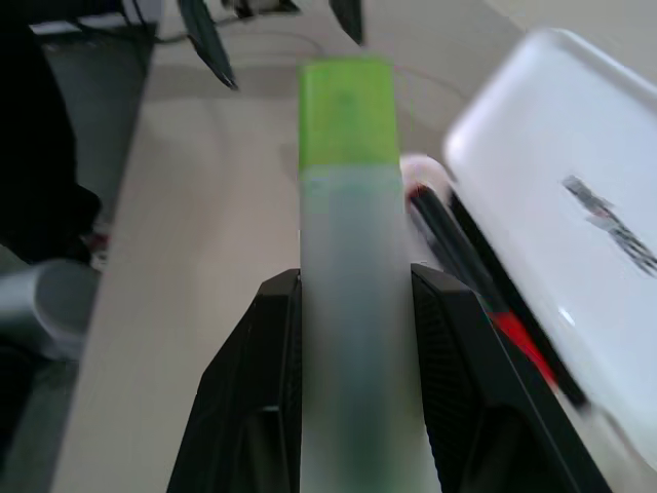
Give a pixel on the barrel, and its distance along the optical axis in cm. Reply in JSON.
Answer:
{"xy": [349, 257], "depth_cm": 8.6}

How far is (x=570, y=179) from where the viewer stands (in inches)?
8.23

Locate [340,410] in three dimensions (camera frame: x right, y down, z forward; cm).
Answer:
(0.3, 3.2, 7.8)

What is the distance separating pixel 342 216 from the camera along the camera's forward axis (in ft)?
0.29

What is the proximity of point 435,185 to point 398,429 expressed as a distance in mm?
194

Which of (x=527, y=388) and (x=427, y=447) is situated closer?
(x=527, y=388)

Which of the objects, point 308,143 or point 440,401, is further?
point 308,143

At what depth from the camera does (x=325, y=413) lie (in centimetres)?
7.9

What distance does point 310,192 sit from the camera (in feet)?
0.31

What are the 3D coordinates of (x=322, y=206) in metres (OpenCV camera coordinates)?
(0.000, -0.009, 0.092)

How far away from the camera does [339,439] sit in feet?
0.25

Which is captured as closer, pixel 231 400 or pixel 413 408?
pixel 231 400

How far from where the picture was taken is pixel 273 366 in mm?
62

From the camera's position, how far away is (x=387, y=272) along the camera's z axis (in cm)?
8.5

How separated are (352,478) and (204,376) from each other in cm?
3.6

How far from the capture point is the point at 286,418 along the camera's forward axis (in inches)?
2.38

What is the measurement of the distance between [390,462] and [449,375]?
0.080 feet
